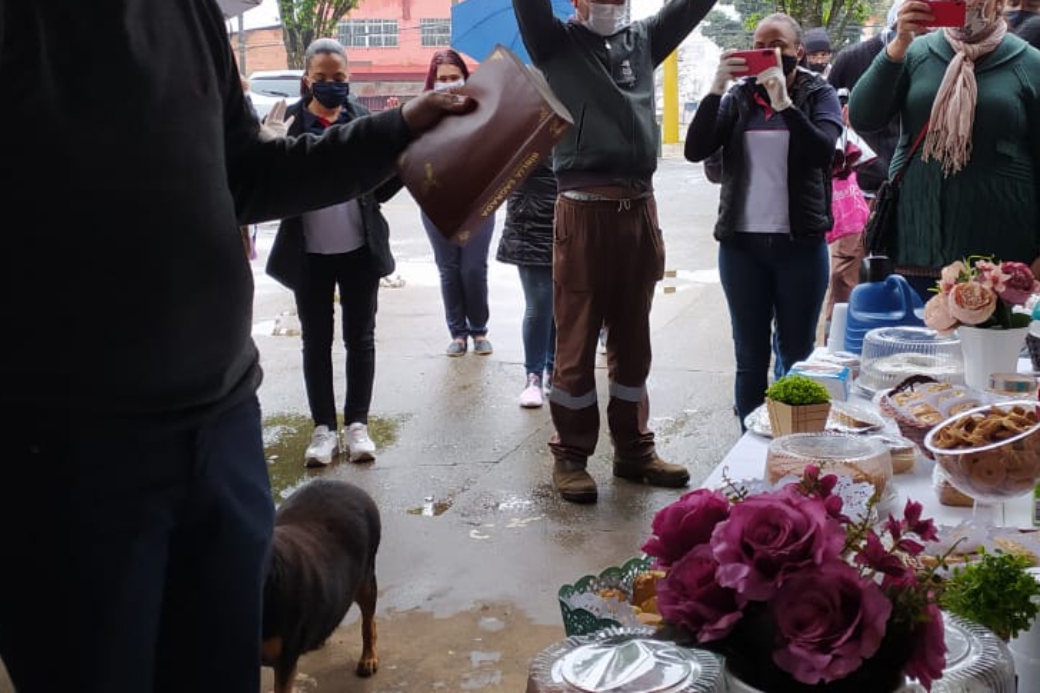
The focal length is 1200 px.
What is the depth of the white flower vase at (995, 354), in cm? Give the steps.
Edges: (954, 333), (1028, 333)
Physical size ≈ 15.5 cm
Apparent size = 1028 - 954 = 74 px
Depth = focal length × physical size / apparent size = 1200 × 15.5 / 74 = 251.4 cm
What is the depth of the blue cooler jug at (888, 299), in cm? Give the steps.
Edges: (885, 258), (843, 349)
Physical size ≈ 25.8 cm
Apparent size = √((885 - 843)² + (349 - 258)²) = 100 px
Depth = focal length × physical size / apparent size = 1200 × 25.8 / 100 = 309.6 cm
